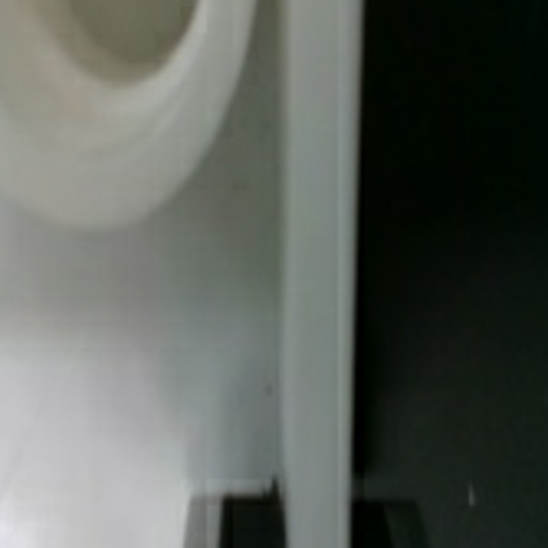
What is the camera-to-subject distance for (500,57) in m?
0.082

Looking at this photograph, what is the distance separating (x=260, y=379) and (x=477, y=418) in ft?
0.126

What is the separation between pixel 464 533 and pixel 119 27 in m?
0.067

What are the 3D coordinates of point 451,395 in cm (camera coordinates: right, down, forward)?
(2.8, 1.1, 8.3)

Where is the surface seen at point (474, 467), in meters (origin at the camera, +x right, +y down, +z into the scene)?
(0.032, 0.018, 0.085)

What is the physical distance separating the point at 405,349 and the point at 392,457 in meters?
0.010

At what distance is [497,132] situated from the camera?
8.4 centimetres

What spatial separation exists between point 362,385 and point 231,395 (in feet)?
0.064

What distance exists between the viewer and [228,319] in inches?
2.92

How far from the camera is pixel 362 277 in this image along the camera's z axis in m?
0.074

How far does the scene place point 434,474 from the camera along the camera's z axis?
8.2cm

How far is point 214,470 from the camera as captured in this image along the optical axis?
0.259 feet

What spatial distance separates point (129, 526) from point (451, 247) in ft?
0.186

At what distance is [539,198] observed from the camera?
0.286 feet

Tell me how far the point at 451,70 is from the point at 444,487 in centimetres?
3.7

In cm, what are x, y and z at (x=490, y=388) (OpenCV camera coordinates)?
(3.8, 1.1, 9.3)

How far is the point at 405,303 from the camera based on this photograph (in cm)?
7.7

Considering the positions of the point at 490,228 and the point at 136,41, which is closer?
the point at 136,41

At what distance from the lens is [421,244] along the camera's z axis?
0.080 m
